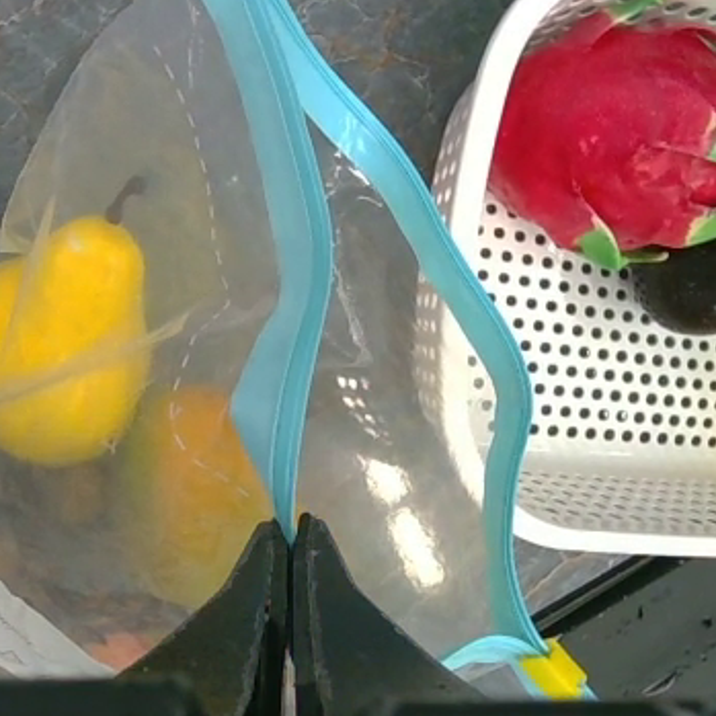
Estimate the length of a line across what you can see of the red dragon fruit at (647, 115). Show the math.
Physical size ≈ 10.1 cm
Edges: (567, 247), (703, 27)
Size in pixels = √((703 − 567)² + (247 − 27)²) = 259 px
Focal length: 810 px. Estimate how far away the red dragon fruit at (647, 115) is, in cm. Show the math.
Depth = focal length × physical size / size in pixels = 810 × 10.1 / 259 = 31.6 cm
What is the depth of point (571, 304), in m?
0.416
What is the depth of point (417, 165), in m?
0.382
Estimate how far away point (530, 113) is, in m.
0.320
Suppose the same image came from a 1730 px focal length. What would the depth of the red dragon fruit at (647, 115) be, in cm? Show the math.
Depth = focal length × physical size / size in pixels = 1730 × 10.1 / 259 = 67.5 cm
